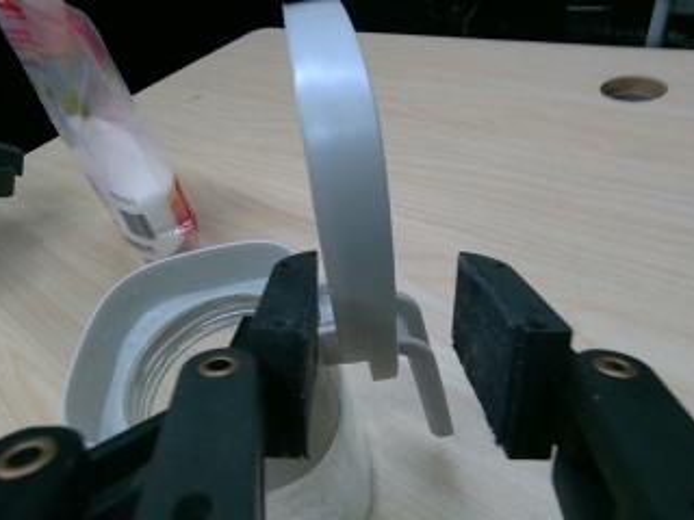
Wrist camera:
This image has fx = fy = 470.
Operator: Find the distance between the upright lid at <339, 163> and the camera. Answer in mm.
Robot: 77 millimetres
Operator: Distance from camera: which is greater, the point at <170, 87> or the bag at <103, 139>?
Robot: the point at <170, 87>
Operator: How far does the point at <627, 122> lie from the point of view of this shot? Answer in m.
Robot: 0.36 metres
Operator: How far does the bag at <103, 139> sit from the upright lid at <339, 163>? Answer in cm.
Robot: 24 centimetres
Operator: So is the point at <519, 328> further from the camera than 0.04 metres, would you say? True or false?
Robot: true
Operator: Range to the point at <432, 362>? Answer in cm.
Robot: 15 centimetres
